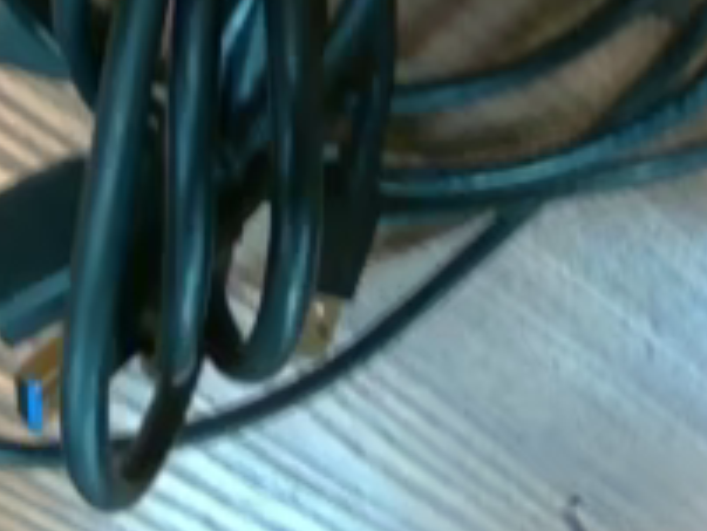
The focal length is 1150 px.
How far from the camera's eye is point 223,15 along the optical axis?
136mm

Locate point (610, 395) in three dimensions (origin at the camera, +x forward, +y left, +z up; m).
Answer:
(0.272, -0.058, -0.029)

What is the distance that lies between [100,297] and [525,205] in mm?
113

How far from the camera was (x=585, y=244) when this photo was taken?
24.3 centimetres

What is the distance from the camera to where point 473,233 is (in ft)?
0.77

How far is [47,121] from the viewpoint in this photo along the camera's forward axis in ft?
0.65

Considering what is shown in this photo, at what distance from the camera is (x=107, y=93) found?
0.417 feet

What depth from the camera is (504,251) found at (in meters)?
0.24

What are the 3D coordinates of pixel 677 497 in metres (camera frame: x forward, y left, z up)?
(0.299, -0.080, -0.058)

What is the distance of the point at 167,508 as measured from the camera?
262 mm

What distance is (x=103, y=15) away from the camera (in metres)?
0.18

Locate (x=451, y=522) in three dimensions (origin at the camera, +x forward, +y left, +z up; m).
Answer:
(0.286, -0.023, -0.062)

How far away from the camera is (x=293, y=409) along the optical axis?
0.828ft

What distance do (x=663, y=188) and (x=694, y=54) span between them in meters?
0.04
